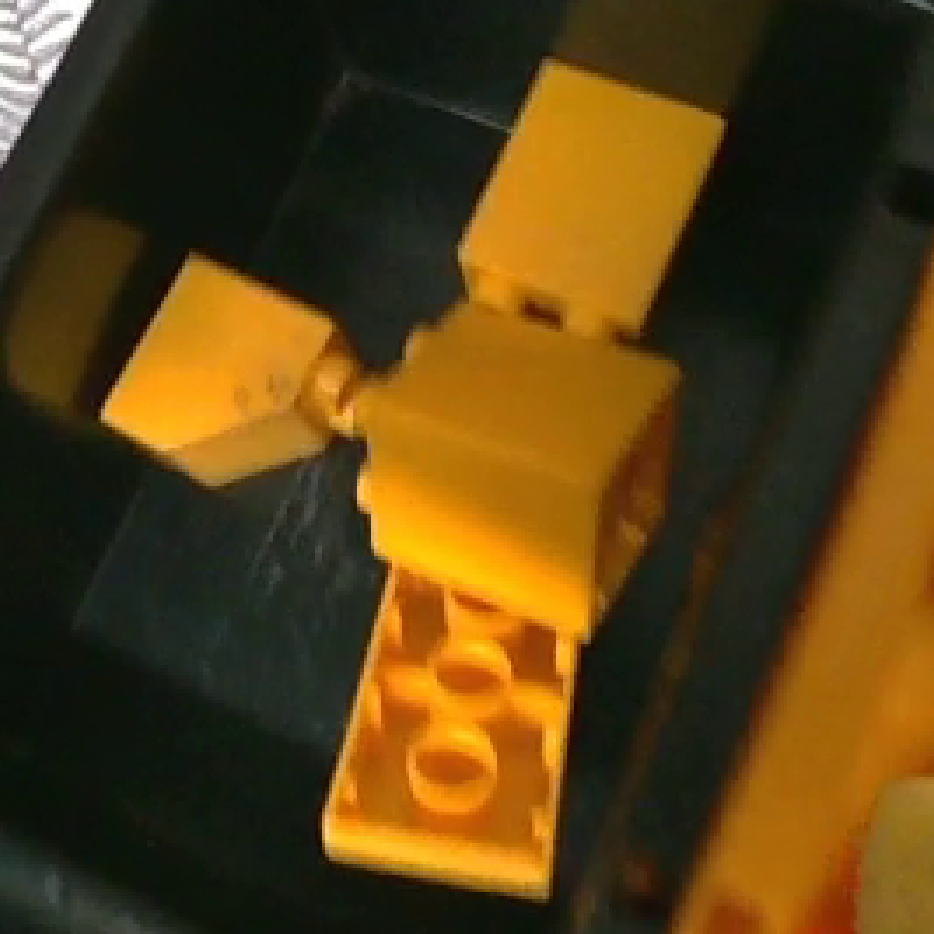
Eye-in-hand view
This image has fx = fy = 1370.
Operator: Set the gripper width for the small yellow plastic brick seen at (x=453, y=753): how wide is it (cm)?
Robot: 3.1
